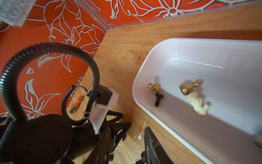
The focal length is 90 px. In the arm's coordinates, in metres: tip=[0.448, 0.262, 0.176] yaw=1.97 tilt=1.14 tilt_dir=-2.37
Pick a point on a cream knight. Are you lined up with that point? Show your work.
Cream knight: at (198, 105)
Spot straight below the gripper: (173, 136)
Error right in the picture ~ 0.065 m
Error up in the picture ~ 0.048 m
Picture right, in the arm's axes = (cos(yaw), sin(yaw)) = (cos(1.97), sin(1.97)) = (-0.389, 0.921)
Picture up, in the arm's axes = (-sin(yaw), cos(yaw)) = (-0.921, -0.389)
Move = error right * picture right + error up * picture up = 0.065 * (-0.389, 0.921) + 0.048 * (-0.921, -0.389) = (-0.069, 0.041) m
Target = tip + move = (0.448, 0.262) + (-0.069, 0.041) = (0.379, 0.303) m
Distance to move = sqrt((-0.069)**2 + 0.041**2) = 0.080 m
Lined up (within 0.02 m)? 0.080 >= 0.02, so no
